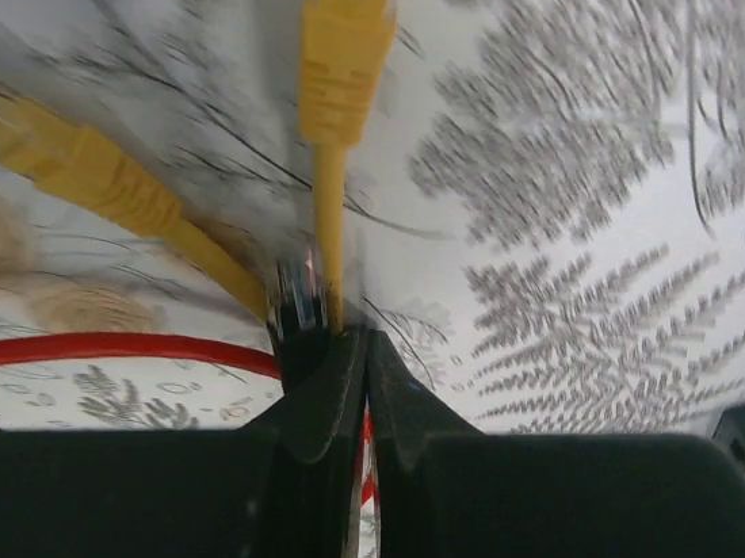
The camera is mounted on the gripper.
The left/right displacement of the yellow plug seen at (72, 163) relative to the tool tip is 5 cm to the left.
